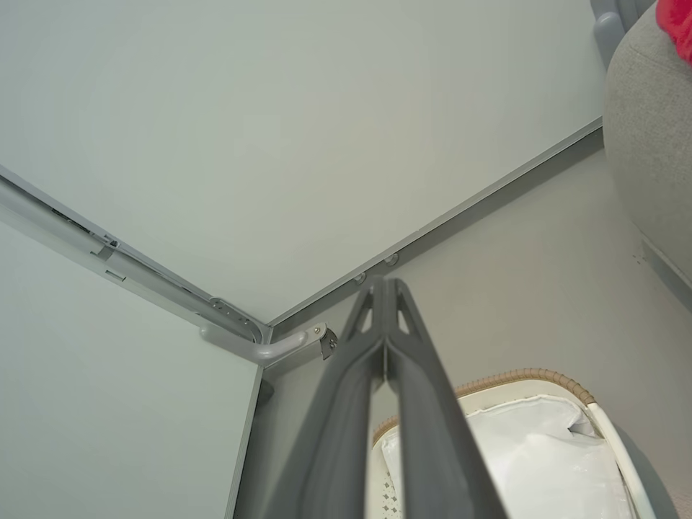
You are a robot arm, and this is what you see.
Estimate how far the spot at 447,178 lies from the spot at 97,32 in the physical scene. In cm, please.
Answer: 57.0 centimetres
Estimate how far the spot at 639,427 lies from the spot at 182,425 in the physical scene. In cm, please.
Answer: 67.3 centimetres
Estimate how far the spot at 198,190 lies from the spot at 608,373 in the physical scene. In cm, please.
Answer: 69.2 centimetres
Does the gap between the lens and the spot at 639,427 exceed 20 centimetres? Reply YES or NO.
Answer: YES
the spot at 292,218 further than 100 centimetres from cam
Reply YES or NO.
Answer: NO
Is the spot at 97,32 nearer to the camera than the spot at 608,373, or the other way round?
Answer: the spot at 608,373
